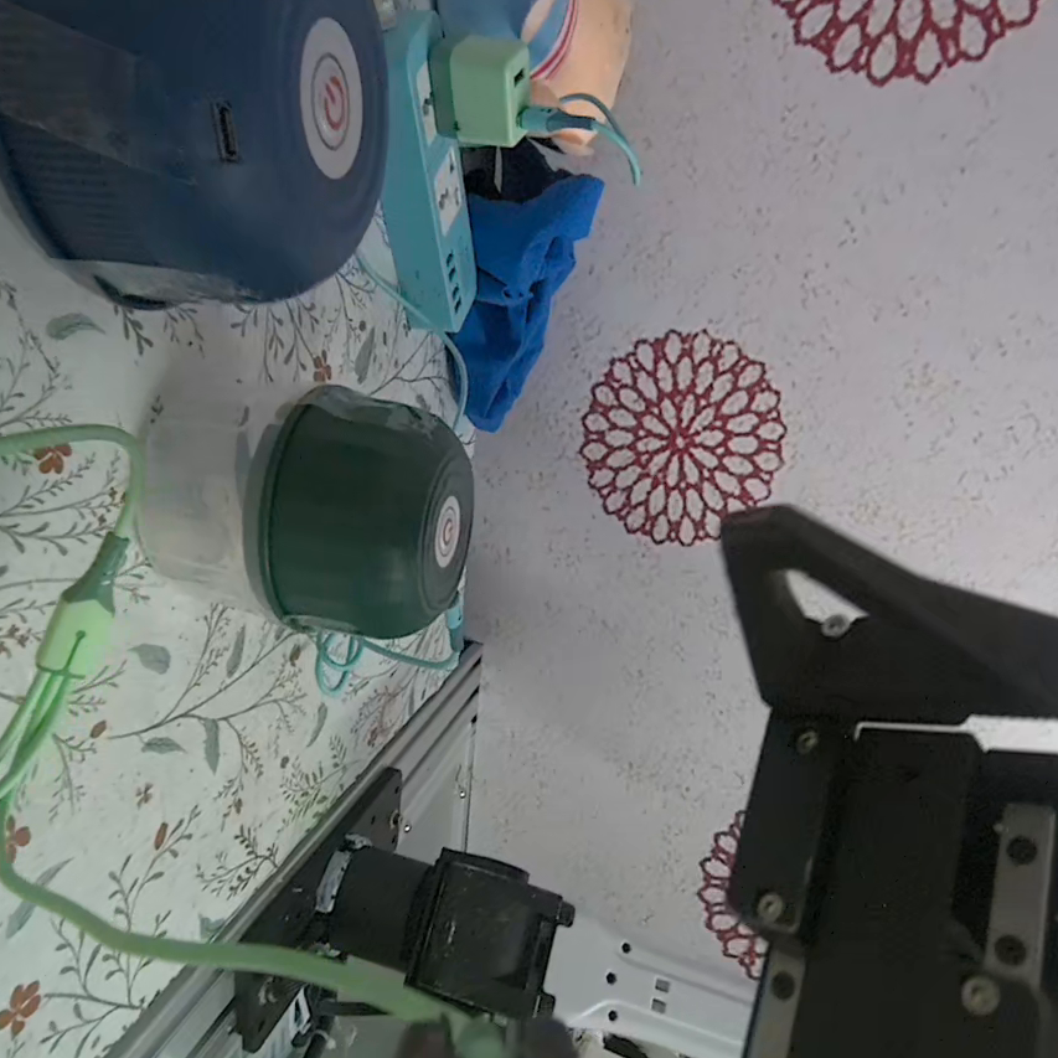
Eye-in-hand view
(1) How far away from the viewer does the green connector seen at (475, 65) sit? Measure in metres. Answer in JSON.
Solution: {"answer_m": 0.406}
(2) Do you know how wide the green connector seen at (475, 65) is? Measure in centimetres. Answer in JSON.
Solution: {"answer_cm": 4.8}
